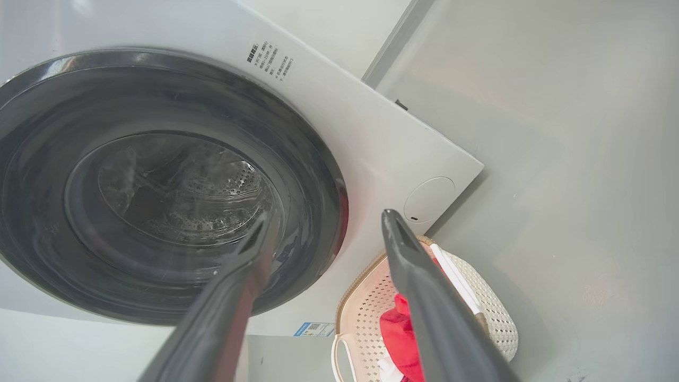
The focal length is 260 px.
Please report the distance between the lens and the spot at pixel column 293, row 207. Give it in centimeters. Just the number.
41.9
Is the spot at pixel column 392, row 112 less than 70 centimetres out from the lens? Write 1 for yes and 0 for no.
1
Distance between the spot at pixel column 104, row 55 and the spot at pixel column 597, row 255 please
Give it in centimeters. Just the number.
63.3
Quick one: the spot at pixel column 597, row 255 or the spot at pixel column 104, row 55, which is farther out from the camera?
spot at pixel column 597, row 255
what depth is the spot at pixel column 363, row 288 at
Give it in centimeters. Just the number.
52.7
